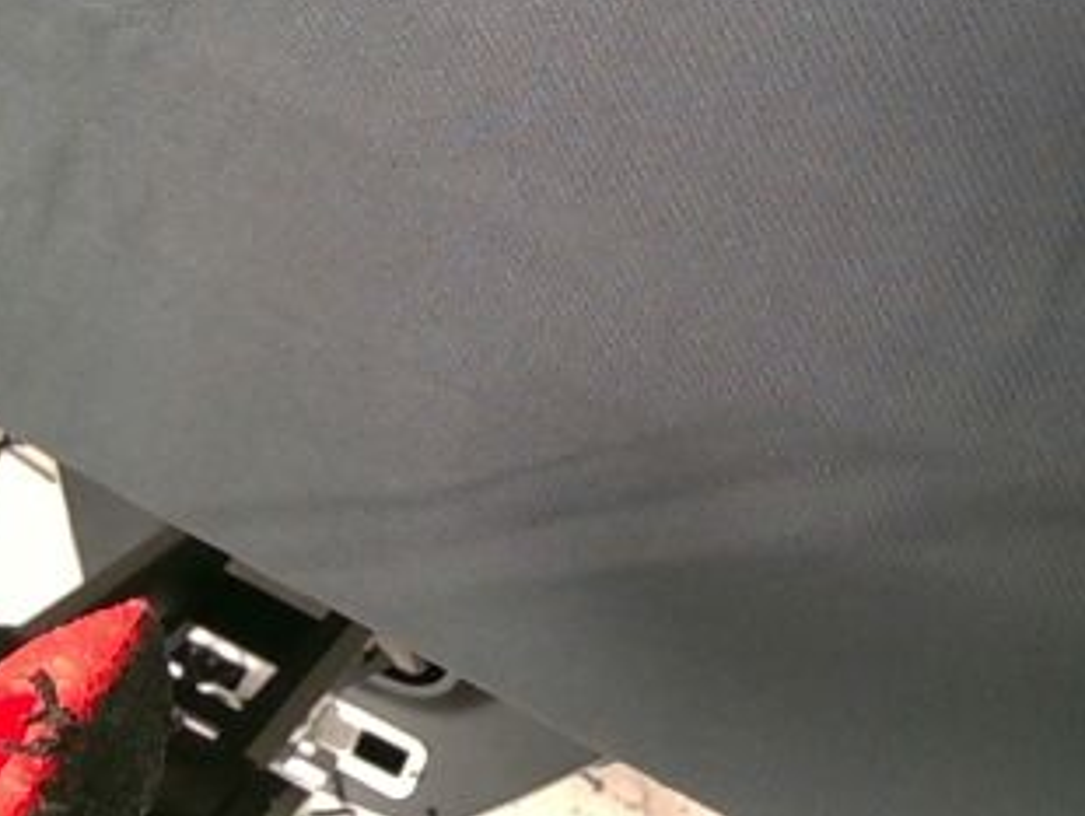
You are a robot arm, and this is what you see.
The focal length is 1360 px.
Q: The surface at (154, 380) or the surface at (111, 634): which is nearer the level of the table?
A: the surface at (154, 380)
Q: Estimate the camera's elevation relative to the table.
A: roughly 5.7 inches
